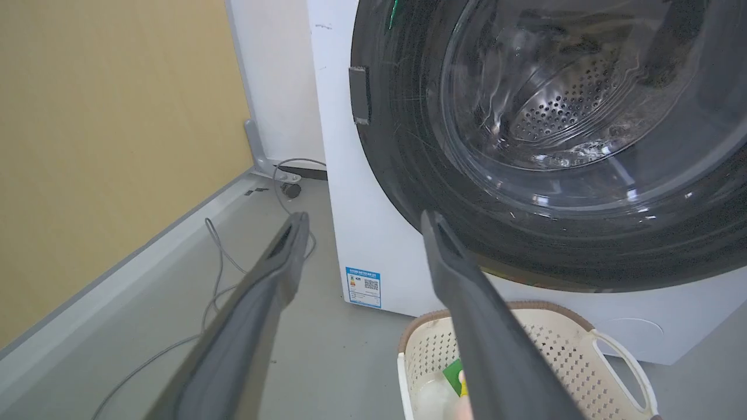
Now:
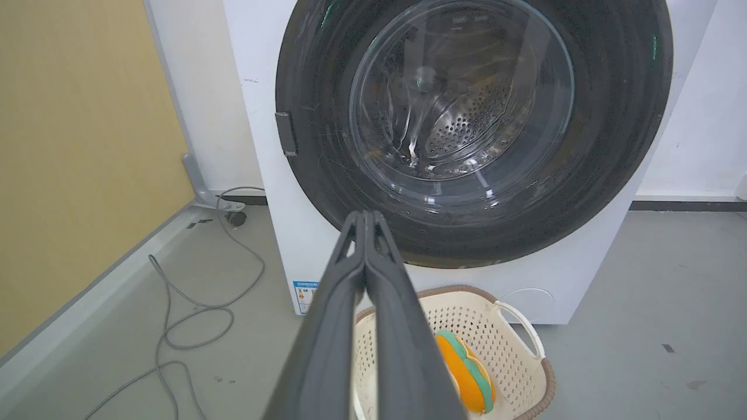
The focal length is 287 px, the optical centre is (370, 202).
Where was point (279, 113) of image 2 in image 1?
[354, 68]
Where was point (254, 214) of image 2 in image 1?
[310, 188]
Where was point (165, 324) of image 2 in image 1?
[215, 290]
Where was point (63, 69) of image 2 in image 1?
[133, 22]
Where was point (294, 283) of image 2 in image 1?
[346, 269]
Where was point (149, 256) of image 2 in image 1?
[206, 220]
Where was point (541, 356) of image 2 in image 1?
[653, 411]
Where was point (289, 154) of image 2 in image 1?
[360, 121]
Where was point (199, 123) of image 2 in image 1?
[262, 90]
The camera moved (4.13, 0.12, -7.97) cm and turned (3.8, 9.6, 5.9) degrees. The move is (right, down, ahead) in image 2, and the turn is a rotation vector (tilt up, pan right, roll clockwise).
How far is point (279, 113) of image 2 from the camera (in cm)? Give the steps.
Same point in image 1: (354, 68)
Lens distortion: small
With the camera's turn undone = (354, 68) rotated by (-3.8, -9.6, -5.9) degrees = (293, 92)
Disparity in y = 92 − 113 = -21 px
Pixels from centre = 92 − 202 = -110 px
Depth = (focal length × move down − pixels from centre × move ahead) / disparity = (287 × 0.12 − (-110) × (-7.97)) / (-21) = (34.44 − 876.7) / (-21) = -842.26 / (-21) = 40.1 cm
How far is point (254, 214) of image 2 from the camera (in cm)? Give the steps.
Same point in image 1: (310, 188)
Lens distortion: small
With the camera's turn undone = (310, 188) rotated by (-3.8, -9.6, -5.9) degrees = (257, 216)
Disparity in x = 257 − 254 = 3 px, too small to triangulate
Depth by eye ≈ 114.5 cm
